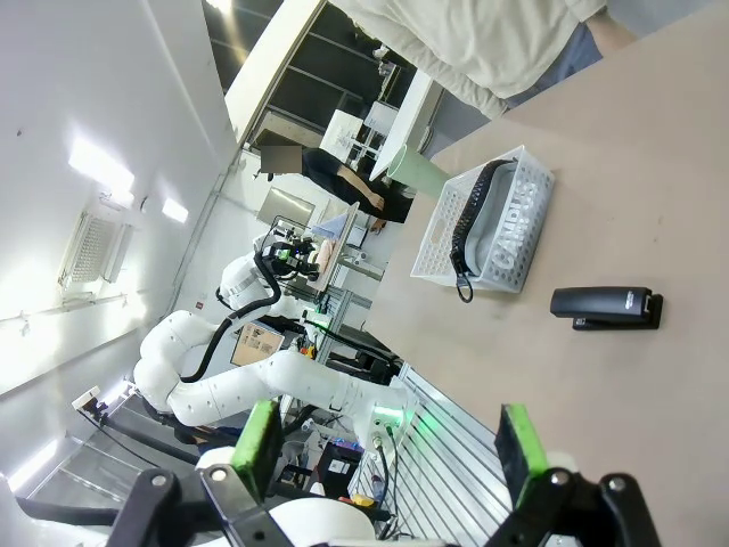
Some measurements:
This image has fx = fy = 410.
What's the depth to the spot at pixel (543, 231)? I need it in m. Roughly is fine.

0.6m.

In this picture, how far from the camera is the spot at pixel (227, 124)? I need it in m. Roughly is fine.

4.8m.

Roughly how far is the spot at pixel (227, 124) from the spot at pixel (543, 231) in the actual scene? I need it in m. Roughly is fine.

5.1m.

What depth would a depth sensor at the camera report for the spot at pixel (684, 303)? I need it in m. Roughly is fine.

0.3m.

